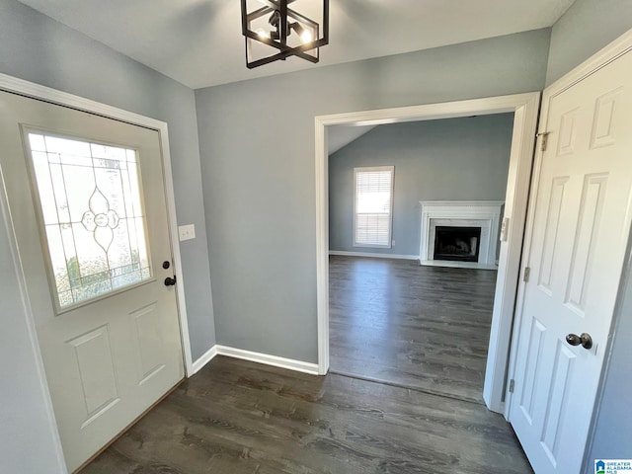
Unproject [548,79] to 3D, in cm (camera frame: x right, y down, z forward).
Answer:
(127, -86, 138)

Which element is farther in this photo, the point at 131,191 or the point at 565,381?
the point at 131,191

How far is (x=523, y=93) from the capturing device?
4.70 feet

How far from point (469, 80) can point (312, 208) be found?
1.26 meters

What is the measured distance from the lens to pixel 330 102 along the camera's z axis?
69.7 inches

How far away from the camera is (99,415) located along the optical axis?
5.00ft

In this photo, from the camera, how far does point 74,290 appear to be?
4.56 feet

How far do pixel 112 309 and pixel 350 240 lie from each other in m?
5.20

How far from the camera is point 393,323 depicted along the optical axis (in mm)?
3035

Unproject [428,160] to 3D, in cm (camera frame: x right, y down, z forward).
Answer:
(237, -162, 531)

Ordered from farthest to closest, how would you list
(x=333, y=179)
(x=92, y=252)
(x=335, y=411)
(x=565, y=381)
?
(x=333, y=179) > (x=335, y=411) > (x=92, y=252) > (x=565, y=381)

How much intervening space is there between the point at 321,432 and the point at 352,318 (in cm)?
161

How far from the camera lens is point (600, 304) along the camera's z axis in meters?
0.97

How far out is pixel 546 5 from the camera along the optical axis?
3.91ft

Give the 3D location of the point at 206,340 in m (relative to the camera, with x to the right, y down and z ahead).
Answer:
(-1.02, 0.97, 2.36)

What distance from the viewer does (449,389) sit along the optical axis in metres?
1.98

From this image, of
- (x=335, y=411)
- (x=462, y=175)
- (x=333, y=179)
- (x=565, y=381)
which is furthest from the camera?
(x=333, y=179)

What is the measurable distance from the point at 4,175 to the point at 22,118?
0.92 ft

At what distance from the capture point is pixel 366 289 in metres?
4.12

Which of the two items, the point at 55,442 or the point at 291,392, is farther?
the point at 291,392

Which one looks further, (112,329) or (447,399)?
(447,399)

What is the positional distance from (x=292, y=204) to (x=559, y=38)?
1760 mm

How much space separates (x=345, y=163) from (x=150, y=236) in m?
4.92
